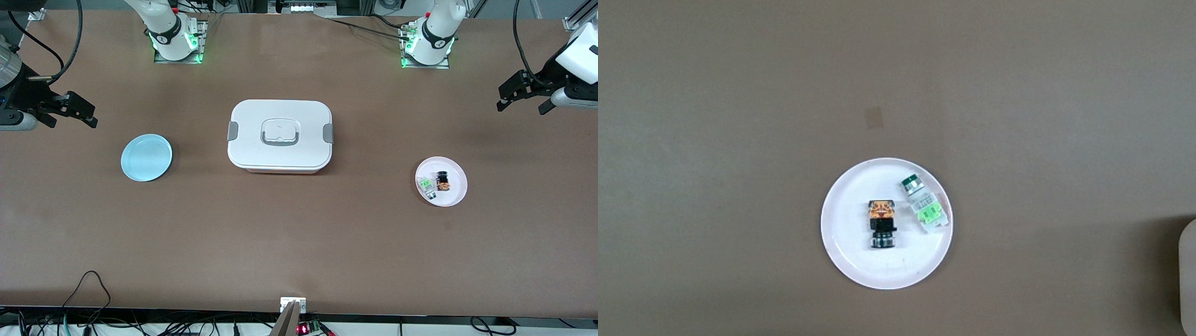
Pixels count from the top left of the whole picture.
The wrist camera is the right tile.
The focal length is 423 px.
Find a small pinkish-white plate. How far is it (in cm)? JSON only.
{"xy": [884, 273], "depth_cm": 60.8}
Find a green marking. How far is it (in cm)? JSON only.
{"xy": [924, 204], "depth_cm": 57.9}
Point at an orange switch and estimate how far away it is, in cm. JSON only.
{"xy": [881, 222], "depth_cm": 58.0}
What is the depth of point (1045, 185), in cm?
61.2
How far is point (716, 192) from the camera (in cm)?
59.6
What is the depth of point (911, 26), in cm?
59.6
